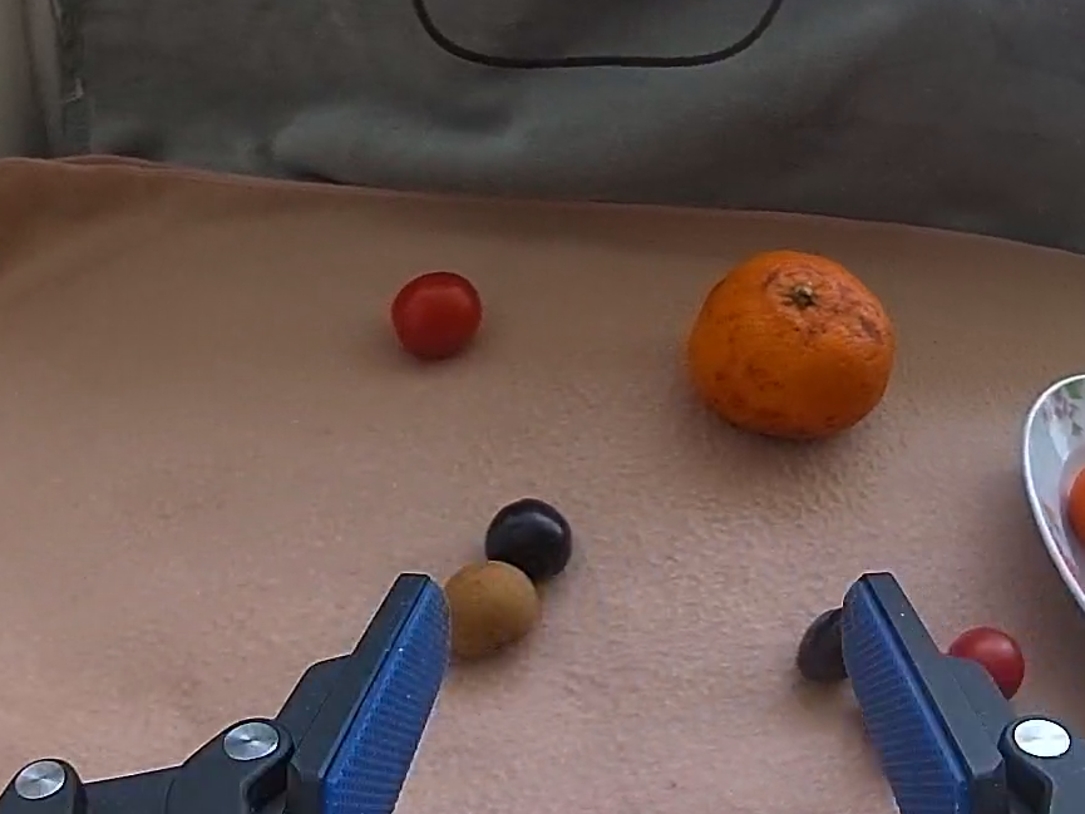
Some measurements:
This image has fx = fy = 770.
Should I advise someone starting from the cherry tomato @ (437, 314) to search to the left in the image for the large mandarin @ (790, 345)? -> no
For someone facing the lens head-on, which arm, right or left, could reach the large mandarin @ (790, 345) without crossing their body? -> left
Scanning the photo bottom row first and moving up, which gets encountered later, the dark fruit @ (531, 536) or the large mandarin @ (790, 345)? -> the large mandarin
